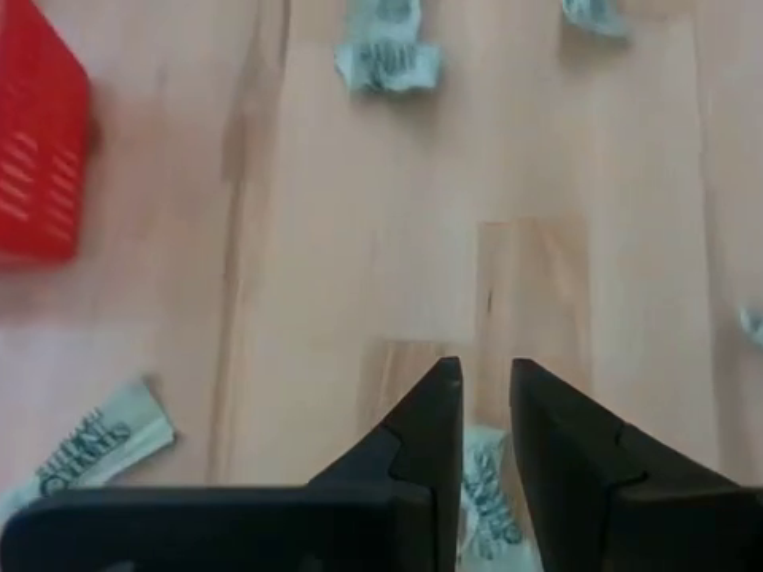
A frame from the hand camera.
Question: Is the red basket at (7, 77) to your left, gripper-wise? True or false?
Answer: true

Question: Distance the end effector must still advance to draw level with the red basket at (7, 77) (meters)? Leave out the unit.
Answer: 0.095

